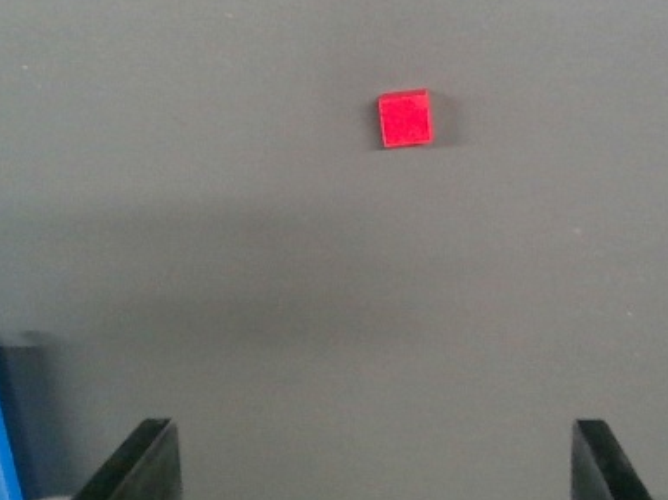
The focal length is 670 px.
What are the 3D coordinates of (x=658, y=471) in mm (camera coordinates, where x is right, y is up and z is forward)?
(290, -198, 581)

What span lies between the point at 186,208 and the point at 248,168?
0.205 feet

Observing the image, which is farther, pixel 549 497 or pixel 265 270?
pixel 549 497

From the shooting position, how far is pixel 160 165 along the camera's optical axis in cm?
55.1

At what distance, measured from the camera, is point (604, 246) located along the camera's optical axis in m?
0.524

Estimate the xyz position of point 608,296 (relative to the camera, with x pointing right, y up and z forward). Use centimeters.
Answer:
(22.7, -3.9, 53.6)

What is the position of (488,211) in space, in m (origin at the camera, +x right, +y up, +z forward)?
(0.124, 0.031, 0.528)

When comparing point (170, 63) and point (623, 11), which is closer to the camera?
point (623, 11)

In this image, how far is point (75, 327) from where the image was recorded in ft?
1.990

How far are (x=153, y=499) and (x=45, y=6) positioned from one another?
1.579 feet

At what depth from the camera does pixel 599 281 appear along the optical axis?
53.3cm

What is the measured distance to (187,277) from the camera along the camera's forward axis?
57.9 cm

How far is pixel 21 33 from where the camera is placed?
531mm

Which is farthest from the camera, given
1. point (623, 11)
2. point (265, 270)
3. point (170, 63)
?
point (265, 270)

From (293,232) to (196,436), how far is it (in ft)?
0.705

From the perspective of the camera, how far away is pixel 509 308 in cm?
55.1

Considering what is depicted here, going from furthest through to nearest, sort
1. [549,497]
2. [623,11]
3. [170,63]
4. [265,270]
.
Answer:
1. [549,497]
2. [265,270]
3. [170,63]
4. [623,11]

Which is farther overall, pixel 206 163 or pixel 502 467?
pixel 502 467

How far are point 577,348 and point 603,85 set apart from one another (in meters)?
0.220

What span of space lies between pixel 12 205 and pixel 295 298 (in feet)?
0.801

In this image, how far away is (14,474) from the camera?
0.629 meters

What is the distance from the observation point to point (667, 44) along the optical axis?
1.537 feet

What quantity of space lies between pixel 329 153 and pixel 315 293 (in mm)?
120
